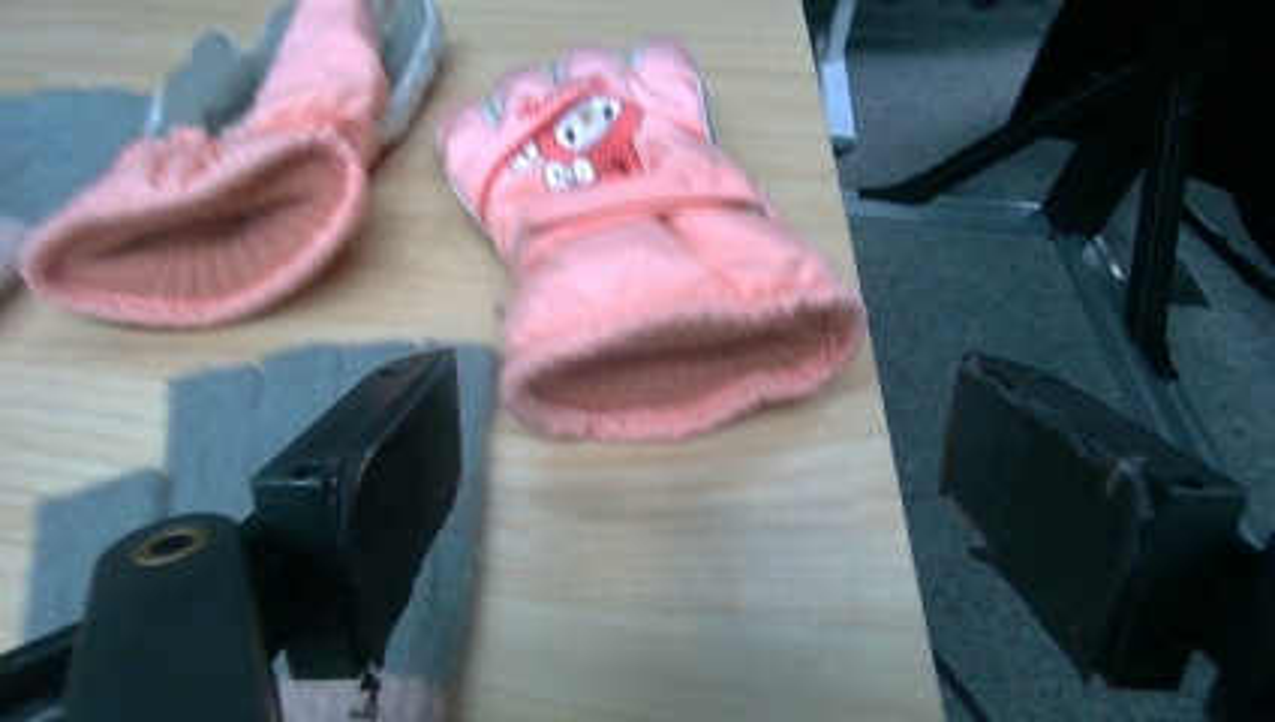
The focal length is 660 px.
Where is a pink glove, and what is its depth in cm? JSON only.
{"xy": [215, 218], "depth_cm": 20.5}
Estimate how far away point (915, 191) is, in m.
1.210
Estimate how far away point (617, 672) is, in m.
0.149
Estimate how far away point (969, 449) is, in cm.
8.8
